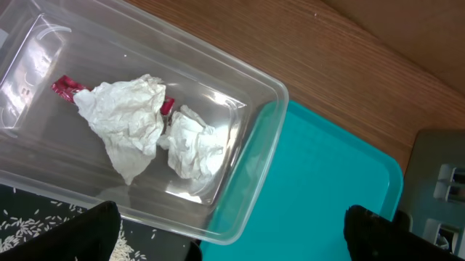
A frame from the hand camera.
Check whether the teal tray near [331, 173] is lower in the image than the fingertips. No.
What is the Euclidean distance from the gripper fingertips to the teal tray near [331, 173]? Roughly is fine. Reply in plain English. From the fingertips, the distance to the teal tray comes to 14 inches.
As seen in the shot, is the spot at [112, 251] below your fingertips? Yes.
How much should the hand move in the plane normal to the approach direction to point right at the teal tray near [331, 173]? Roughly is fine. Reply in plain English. In the end effector's frame, pointing the fingers straight at the teal tray near [331, 173] calls for a shift of 7 inches right and 7 inches down.
